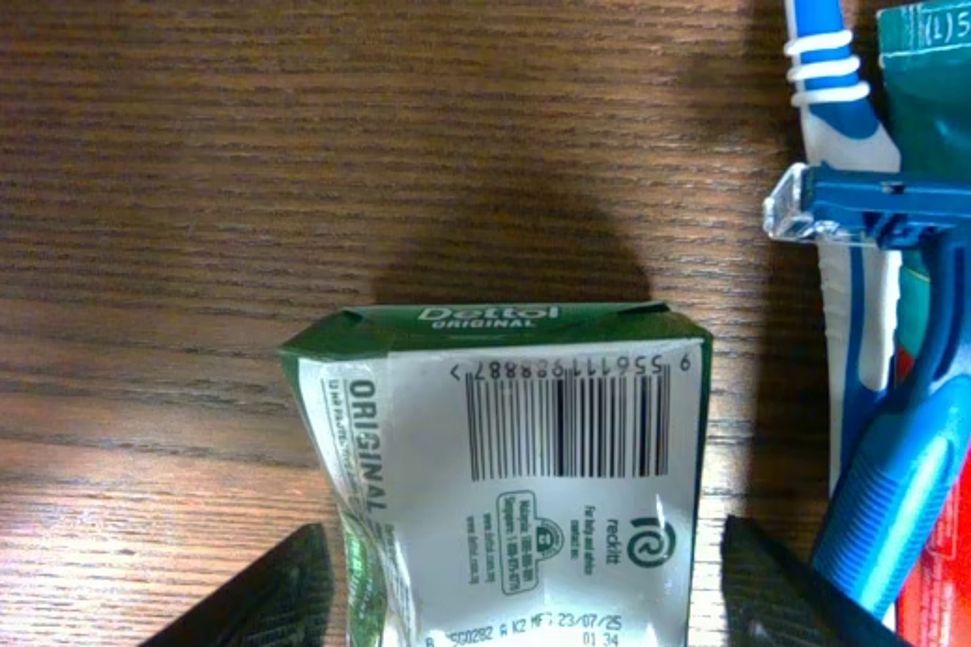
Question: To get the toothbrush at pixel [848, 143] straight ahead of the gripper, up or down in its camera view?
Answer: up

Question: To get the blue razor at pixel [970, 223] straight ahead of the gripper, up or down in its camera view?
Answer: up

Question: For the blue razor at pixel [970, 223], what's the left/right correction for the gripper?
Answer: right 55 millimeters

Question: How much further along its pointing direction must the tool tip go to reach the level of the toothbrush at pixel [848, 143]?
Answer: about 13 millimeters

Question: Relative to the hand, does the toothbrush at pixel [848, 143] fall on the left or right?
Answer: right

